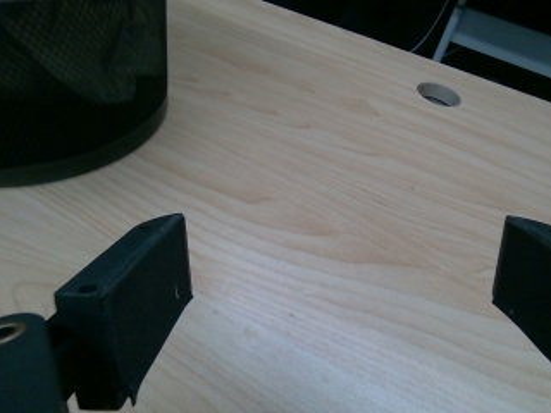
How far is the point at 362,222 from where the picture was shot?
25.3 cm

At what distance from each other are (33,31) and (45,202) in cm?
9.6

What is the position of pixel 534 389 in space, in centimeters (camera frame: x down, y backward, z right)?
(9.6, -18.3, 13.5)

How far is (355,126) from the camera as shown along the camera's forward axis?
33.3 centimetres

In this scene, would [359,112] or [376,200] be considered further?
[359,112]

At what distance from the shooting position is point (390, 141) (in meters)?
0.323

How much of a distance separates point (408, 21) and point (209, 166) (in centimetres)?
195.5

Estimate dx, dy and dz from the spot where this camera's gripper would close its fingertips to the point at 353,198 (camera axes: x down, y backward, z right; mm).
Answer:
(-12, -157, 39)

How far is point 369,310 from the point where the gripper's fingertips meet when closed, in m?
0.115

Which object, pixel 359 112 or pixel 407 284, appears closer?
pixel 407 284

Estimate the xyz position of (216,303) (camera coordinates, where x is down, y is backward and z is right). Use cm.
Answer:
(5.2, -20.2, -3.1)

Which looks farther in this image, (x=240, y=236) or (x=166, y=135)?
(x=166, y=135)

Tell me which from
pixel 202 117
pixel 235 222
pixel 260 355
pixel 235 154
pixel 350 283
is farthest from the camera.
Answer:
pixel 202 117

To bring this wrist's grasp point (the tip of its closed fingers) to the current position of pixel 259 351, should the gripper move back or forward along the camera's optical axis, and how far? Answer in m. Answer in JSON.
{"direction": "forward", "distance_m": 0.075}

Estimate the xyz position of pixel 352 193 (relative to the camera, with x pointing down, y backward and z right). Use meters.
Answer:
(-0.009, -0.272, 0.057)

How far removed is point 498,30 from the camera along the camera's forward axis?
149.4 cm

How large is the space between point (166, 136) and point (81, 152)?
62 mm

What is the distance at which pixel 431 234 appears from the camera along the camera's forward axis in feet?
0.824

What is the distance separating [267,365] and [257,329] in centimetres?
1.9

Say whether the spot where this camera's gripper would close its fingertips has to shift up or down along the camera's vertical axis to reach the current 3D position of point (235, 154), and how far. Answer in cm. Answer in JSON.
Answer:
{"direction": "up", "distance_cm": 4.6}

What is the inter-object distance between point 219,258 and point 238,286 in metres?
0.022

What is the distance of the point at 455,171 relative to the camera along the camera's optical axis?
30.3cm

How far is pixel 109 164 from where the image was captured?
26.8cm

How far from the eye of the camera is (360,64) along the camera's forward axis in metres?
0.423

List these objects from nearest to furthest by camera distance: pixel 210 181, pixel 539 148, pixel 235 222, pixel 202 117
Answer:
pixel 235 222
pixel 210 181
pixel 202 117
pixel 539 148

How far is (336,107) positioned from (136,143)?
18.0 centimetres

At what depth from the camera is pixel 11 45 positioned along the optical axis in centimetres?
19.9
